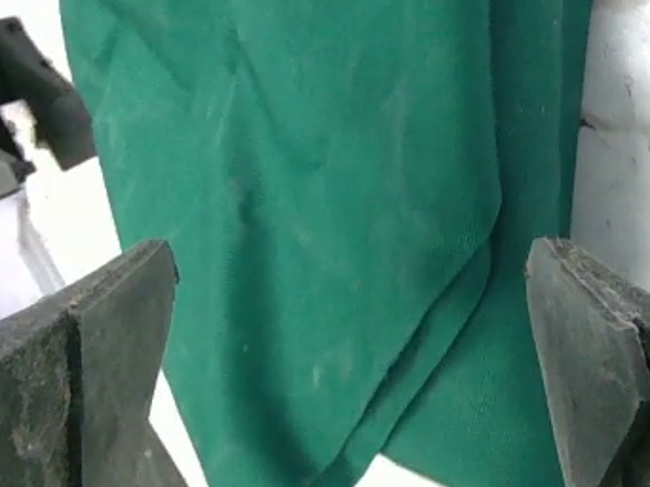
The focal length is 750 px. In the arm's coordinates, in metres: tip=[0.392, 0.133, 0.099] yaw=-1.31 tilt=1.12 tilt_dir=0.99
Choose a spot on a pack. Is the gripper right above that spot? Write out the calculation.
Pack: at (324, 25)
Going straight down, the gripper lands at: (423, 238)
Gap right in the image ~ -0.033 m
Gap up in the image ~ 0.045 m
Image right, in the arm's axes = (cos(yaw), sin(yaw)) = (cos(-1.31), sin(-1.31)) = (0.258, -0.966)
Image up, in the arm's axes = (-sin(yaw), cos(yaw)) = (0.966, 0.258)
Move = gap right * image right + gap up * image up = -0.033 * (0.258, -0.966) + 0.045 * (0.966, 0.258) = (0.035, 0.043) m
Target = tip + move = (0.392, 0.133) + (0.035, 0.043) = (0.427, 0.176) m
Distance to move = sqrt(0.035**2 + 0.043**2) = 0.055 m
Lined up (within 0.02 m)? 0.055 >= 0.02, so no
